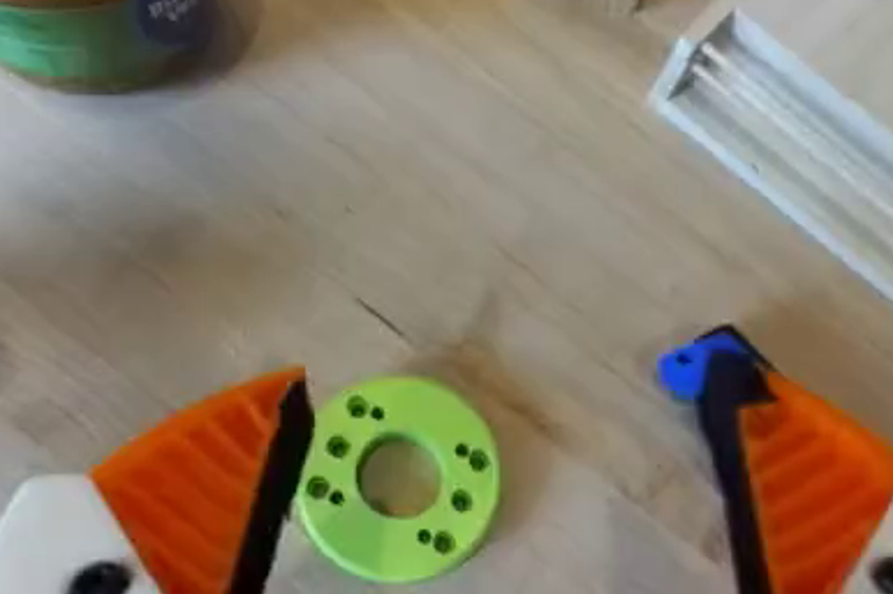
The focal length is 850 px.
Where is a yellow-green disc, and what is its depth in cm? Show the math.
Pixel: (396, 474)
Opposite edges: (397, 377), (397, 581)
Size in the image = 581 - 377 = 204 px
Physical size ≈ 9.0 cm
Depth = focal length * physical size / size in the image = 850 * 9.0 / 204 = 37.5 cm
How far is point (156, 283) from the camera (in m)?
0.406
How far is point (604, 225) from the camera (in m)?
0.451
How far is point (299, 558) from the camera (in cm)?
36.9
